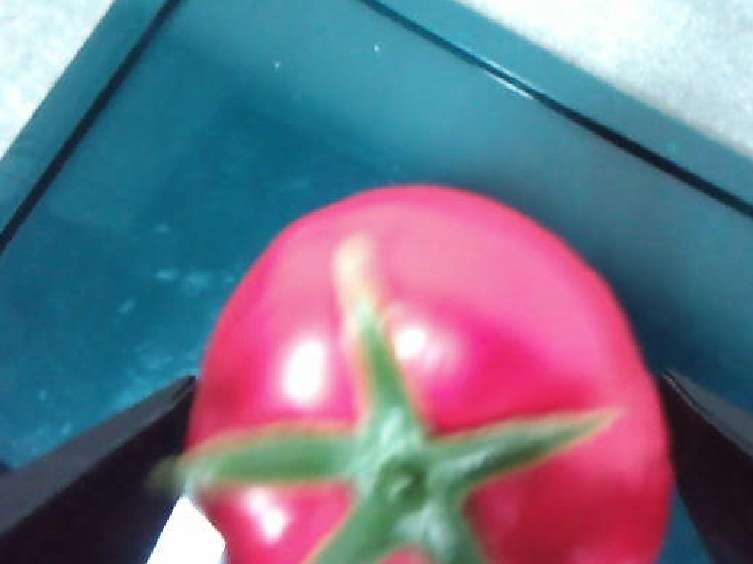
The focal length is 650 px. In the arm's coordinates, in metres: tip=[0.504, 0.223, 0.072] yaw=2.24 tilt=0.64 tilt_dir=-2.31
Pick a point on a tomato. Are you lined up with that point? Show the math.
Tomato: pixel (426, 410)
Spot straight below the gripper: (435, 395)
Gap right in the image ≈ 0.004 m
Gap up in the image ≈ -0.003 m
Image right, in the arm's axes = (cos(yaw), sin(yaw)) = (cos(2.24), sin(2.24)) = (-0.620, 0.784)
Image up, in the arm's axes = (-sin(yaw), cos(yaw)) = (-0.784, -0.620)
Move = gap right × image right + gap up × image up = 0.004 × (-0.620, 0.784) + (-0.003) × (-0.784, -0.620) = (0.000, 0.005) m
Target = tip + move = (0.504, 0.223) + (0.000, 0.005) = (0.504, 0.228) m
Length of the move = √(0.000² + 0.005²) = 0.005 m
Lined up (within 0.02 m)? 0.005 < 0.02, so yes
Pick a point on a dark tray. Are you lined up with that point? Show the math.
Dark tray: pixel (268, 73)
Spot straight below the gripper: (435, 395)
Gap right in the image ≈ -0.044 m
Gap up in the image ≈ 0.077 m
Image right, in the arm's axes = (cos(yaw), sin(yaw)) = (cos(2.24), sin(2.24)) = (-0.620, 0.784)
Image up, in the arm's axes = (-sin(yaw), cos(yaw)) = (-0.784, -0.620)
Move = gap right × image right + gap up × image up = -0.044 × (-0.620, 0.784) + 0.077 × (-0.784, -0.620) = (-0.033, -0.082) m
Target = tip + move = (0.504, 0.223) + (-0.033, -0.082) = (0.471, 0.141) m
Length of the move = √((-0.033)² + (-0.082)²) = 0.088 m
Lined up (within 0.02 m)? 0.088 ≥ 0.02, so no
